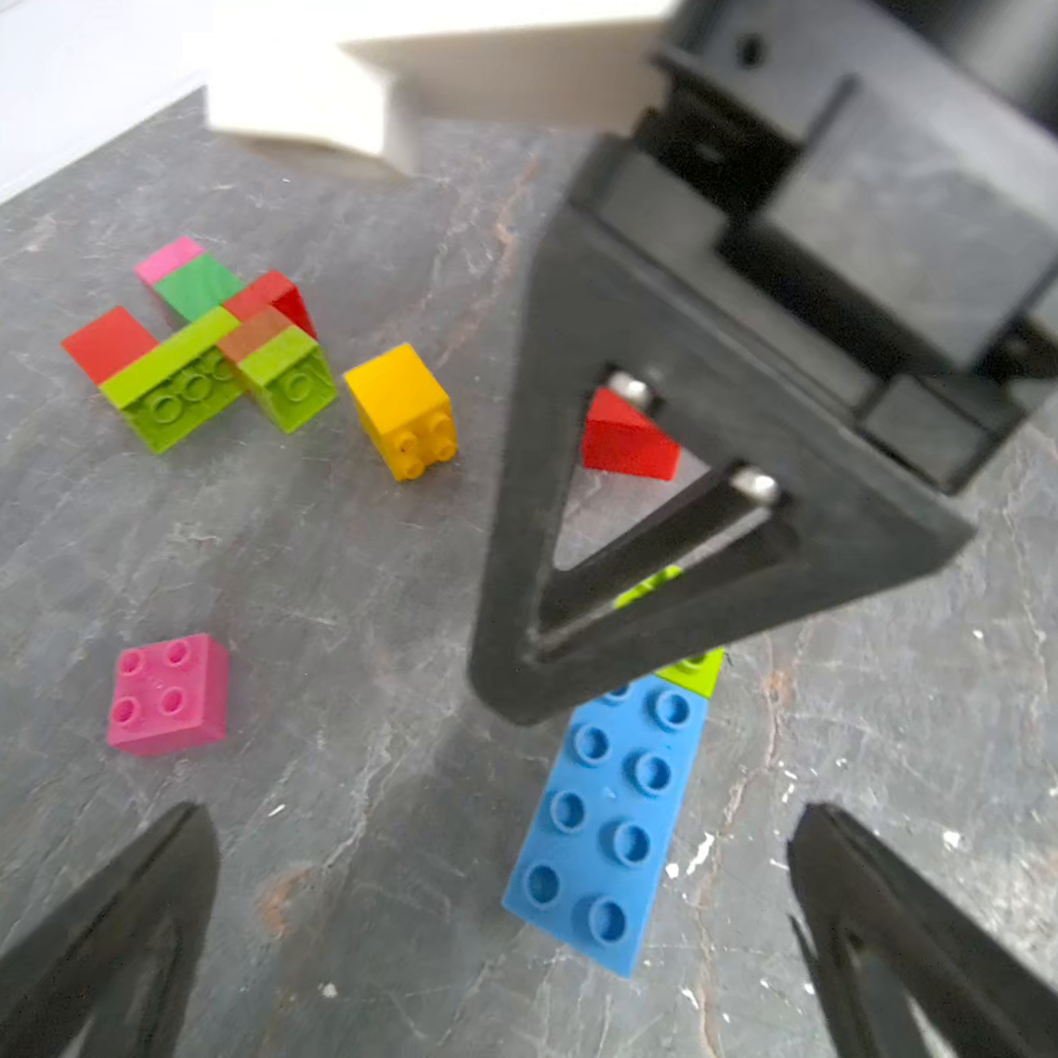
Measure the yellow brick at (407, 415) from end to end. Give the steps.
Real size ~ 4.9 cm
Edge pixels: (376, 358), (433, 462)
Size in pixels = sqrt((433 - 376)**2 + (462 - 358)**2) = 119 px
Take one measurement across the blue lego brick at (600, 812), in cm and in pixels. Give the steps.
Real size ~ 3.1 cm
Edge pixels: (543, 793), (670, 836)
Size in pixels = sqrt((670 - 543)**2 + (836 - 793)**2) = 134 px
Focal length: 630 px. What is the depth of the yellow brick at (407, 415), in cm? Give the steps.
Distance = focal length * real size / size in pixels = 630 * 4.9 / 119 = 25.9 cm
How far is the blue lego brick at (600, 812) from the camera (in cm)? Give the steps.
Distance = focal length * real size / size in pixels = 630 * 3.1 / 134 = 14.6 cm
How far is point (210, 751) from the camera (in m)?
0.226
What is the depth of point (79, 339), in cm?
29.2
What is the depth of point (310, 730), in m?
0.227
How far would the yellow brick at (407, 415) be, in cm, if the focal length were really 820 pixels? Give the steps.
Distance = focal length * real size / size in pixels = 820 * 4.9 / 119 = 33.8 cm
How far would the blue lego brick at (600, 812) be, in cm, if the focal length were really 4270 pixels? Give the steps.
Distance = focal length * real size / size in pixels = 4270 * 3.1 / 134 = 98.8 cm
